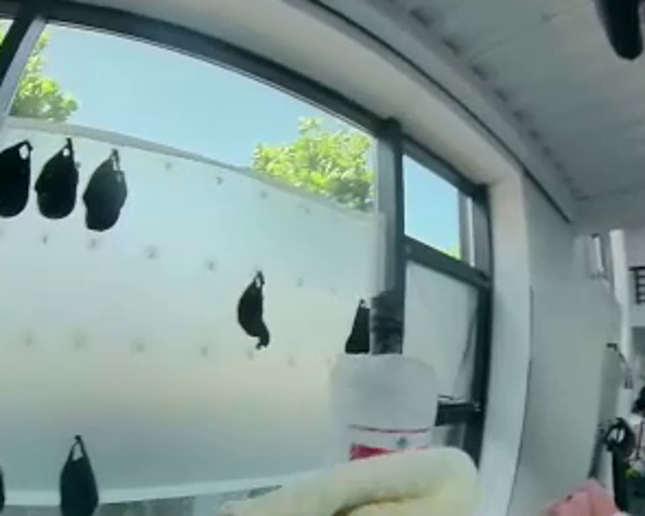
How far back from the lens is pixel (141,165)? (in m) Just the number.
1.053
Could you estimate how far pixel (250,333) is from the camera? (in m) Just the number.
1.145
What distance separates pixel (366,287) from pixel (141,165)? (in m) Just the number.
1.060
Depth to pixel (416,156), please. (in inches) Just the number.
78.4
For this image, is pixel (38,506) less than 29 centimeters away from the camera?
No
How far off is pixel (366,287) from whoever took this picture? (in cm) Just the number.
154.4
